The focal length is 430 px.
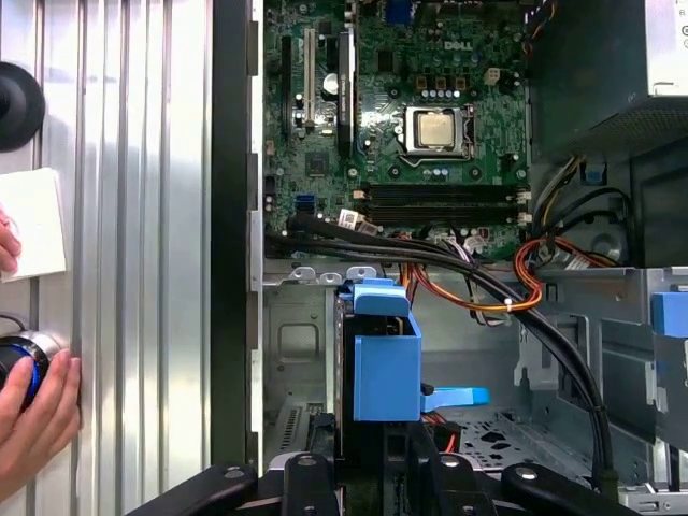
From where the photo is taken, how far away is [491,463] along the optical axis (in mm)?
304

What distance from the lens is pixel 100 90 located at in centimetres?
40.1

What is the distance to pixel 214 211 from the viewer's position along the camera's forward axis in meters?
0.226

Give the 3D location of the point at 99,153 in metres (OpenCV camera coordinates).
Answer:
(-0.231, -0.104, 0.398)

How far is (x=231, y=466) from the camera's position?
10.4 cm

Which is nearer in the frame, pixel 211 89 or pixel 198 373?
pixel 211 89

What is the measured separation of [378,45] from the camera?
395mm

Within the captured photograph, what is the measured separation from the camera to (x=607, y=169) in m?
0.408

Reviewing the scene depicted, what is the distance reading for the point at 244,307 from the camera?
0.739 feet

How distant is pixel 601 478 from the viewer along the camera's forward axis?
0.237m

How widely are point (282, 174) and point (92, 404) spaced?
27.4 centimetres

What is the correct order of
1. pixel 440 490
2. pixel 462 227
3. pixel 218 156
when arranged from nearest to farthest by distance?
pixel 440 490, pixel 218 156, pixel 462 227

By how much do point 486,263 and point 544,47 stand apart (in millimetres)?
202

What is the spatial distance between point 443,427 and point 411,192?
0.210m

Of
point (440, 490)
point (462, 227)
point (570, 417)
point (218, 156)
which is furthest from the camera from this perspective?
point (462, 227)

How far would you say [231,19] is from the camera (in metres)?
0.231

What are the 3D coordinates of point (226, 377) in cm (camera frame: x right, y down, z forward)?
(-6.2, 6.0, 22.3)

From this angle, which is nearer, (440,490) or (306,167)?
(440,490)

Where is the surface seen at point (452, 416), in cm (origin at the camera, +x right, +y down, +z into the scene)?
(10.0, 14.3, 39.5)

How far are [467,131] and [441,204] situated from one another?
74 mm

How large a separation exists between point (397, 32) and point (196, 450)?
434mm

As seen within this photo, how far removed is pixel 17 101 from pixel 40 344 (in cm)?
22.5

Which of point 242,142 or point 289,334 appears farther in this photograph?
point 289,334
